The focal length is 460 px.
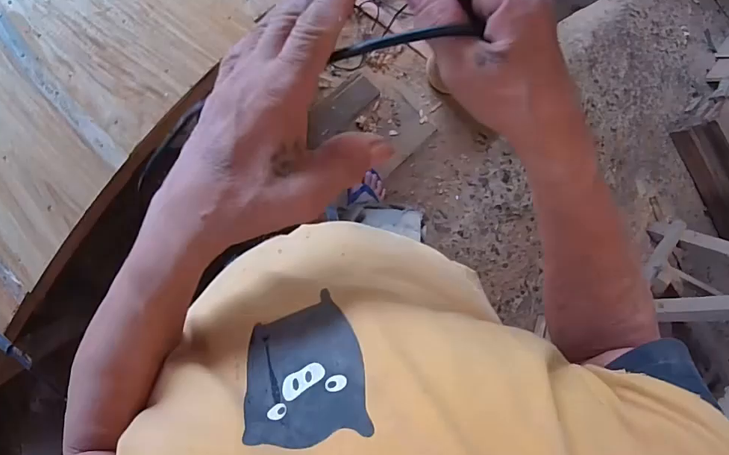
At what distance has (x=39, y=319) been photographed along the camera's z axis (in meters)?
0.725

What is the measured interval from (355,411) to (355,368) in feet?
0.097

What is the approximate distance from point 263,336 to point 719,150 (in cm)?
180.9

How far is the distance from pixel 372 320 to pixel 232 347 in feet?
0.325

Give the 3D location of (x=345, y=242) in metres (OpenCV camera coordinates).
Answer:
(-0.015, 0.012, 0.363)

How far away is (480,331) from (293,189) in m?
0.125

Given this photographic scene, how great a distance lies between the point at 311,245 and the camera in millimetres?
363

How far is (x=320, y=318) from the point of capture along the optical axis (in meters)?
0.270

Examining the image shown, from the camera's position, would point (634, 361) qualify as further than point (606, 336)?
No

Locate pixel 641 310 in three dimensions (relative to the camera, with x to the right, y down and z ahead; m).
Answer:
(0.208, 0.059, 0.297)

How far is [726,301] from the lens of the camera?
1068mm

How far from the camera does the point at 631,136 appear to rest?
1.519 m

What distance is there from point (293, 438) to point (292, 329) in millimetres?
83

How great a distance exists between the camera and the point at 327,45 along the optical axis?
22.5 centimetres

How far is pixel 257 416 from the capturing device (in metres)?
0.218

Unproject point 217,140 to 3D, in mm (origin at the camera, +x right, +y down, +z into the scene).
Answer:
(-77, -46, 229)

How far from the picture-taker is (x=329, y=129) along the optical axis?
136.2cm

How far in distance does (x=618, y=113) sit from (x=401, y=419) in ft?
5.629

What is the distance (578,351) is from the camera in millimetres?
330
